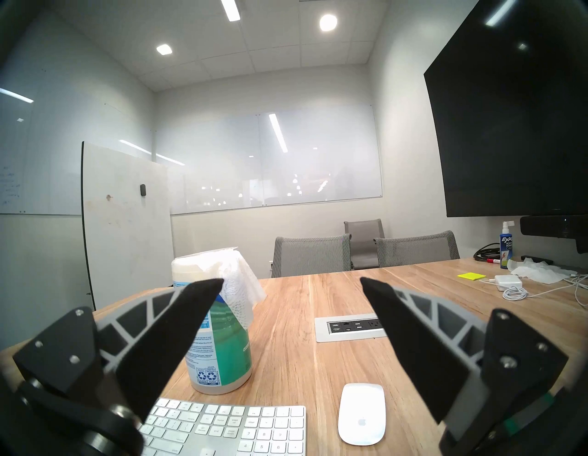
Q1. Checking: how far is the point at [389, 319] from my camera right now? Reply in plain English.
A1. It's roughly 0.08 metres from the lens.

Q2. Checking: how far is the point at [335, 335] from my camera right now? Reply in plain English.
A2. It's roughly 0.47 metres from the lens.

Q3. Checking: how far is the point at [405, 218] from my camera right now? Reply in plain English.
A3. It's roughly 2.14 metres from the lens.

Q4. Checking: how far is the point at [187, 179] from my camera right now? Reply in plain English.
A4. It's roughly 2.92 metres from the lens.

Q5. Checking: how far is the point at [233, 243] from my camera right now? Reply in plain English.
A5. It's roughly 2.86 metres from the lens.

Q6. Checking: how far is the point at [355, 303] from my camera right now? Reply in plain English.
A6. It's roughly 0.64 metres from the lens.

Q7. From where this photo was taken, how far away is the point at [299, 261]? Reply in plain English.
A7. It's about 1.23 metres away.

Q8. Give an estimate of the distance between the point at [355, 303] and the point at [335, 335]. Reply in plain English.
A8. I get 0.20 metres.

